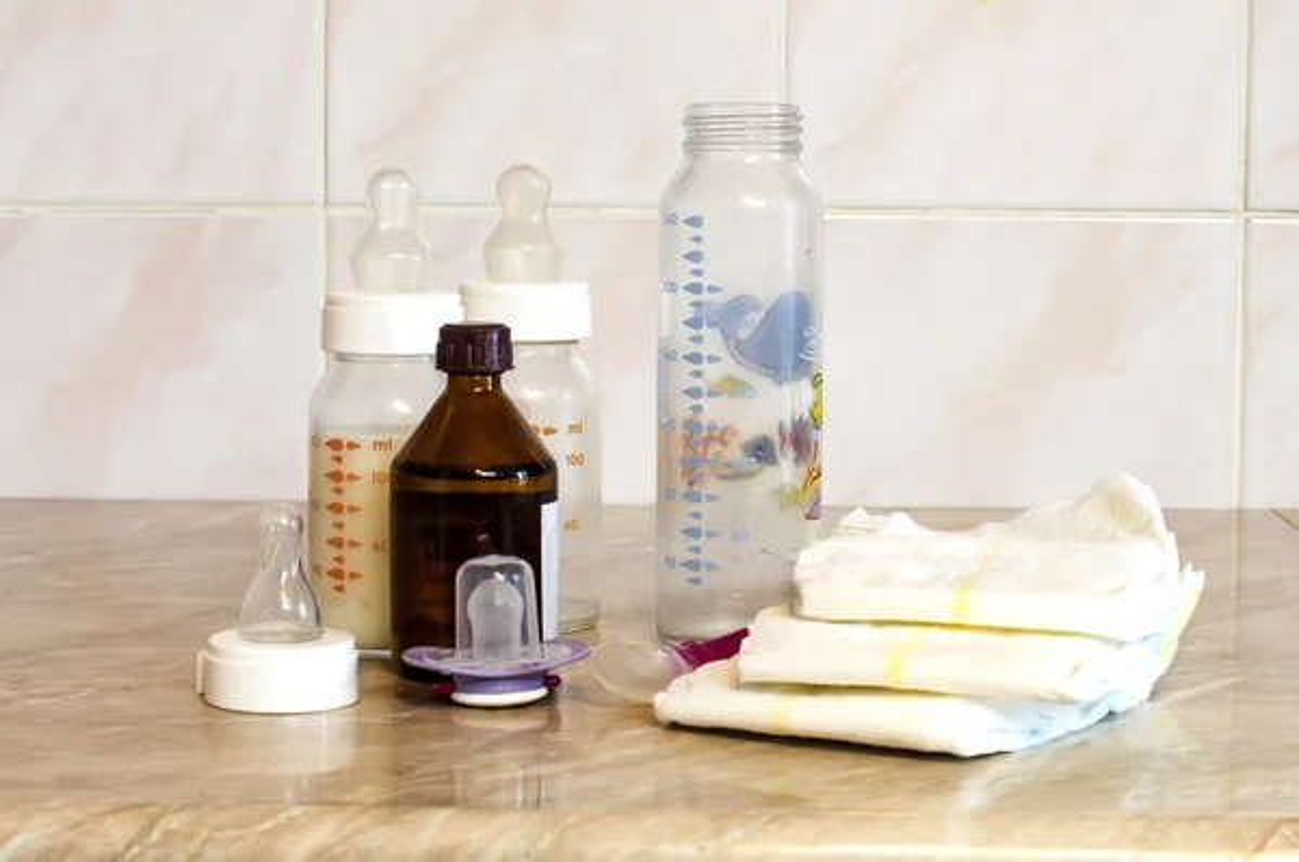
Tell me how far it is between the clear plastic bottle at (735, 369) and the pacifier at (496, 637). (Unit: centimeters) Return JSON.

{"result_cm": 11}

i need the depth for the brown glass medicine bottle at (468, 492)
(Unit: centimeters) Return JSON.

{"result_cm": 81}

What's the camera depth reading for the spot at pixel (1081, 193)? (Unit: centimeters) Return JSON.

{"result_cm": 113}

